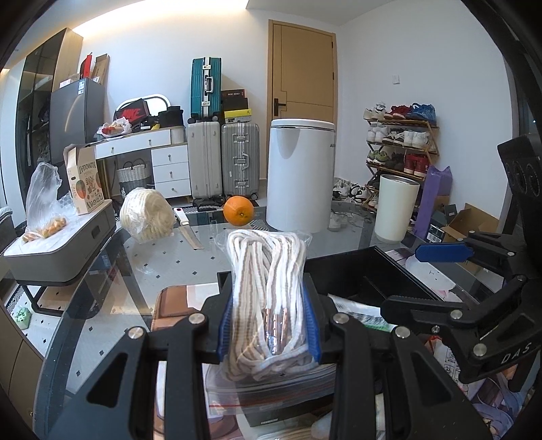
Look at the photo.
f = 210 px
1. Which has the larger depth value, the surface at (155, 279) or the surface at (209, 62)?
The surface at (209, 62).
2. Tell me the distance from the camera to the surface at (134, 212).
32.7cm.
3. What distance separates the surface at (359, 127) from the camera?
201.5cm.
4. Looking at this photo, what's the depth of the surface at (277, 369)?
8.2cm.
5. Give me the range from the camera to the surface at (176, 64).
156.4cm.
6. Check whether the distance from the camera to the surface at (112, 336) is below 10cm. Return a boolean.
False
